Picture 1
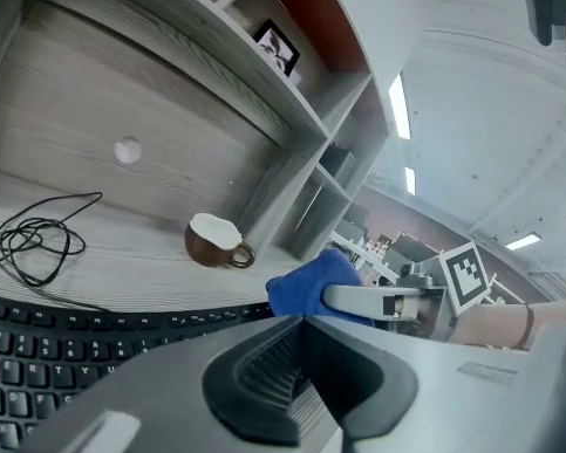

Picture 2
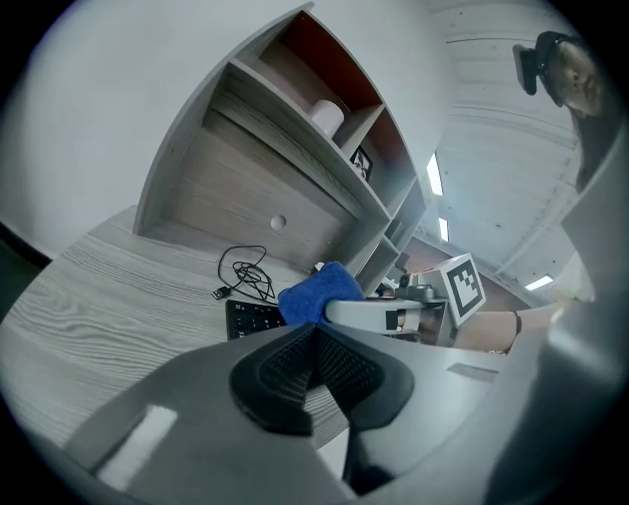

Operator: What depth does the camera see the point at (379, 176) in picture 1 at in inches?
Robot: About 185.0 in
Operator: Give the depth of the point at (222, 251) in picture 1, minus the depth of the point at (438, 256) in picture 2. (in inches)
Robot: -158.2 in
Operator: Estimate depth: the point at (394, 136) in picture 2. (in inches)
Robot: About 14.9 in
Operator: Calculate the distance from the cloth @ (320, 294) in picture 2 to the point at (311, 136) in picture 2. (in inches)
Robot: About 12.9 in
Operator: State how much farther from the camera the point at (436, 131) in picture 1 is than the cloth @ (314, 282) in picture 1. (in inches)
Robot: About 68.6 in
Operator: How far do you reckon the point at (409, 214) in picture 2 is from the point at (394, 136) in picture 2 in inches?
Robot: About 17.9 in
